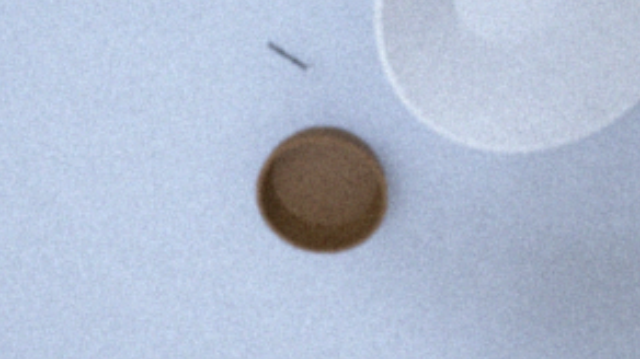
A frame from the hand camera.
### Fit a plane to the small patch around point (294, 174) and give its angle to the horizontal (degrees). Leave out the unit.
0

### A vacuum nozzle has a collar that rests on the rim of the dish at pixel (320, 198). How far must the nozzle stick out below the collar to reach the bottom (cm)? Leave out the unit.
2

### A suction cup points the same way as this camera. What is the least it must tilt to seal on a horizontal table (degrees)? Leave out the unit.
27

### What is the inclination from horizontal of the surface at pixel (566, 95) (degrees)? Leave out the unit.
57

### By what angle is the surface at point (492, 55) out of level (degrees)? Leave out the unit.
55

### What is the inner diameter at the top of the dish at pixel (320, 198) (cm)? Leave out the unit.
6

